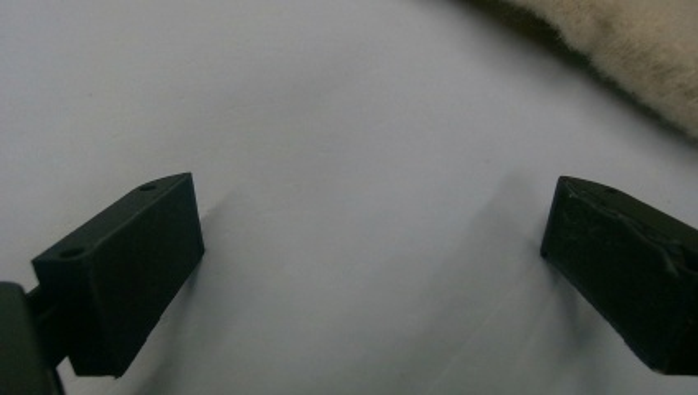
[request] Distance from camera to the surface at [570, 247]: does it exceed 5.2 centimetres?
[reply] Yes.
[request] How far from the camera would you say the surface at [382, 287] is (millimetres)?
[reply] The depth is 96 millimetres.
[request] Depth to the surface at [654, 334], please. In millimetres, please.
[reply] Estimated at 61 millimetres.
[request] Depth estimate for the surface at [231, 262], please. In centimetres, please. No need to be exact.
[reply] Roughly 10 centimetres.
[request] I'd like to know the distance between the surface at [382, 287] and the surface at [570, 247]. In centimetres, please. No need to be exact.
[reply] 5 centimetres
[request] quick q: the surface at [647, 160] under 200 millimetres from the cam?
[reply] Yes.
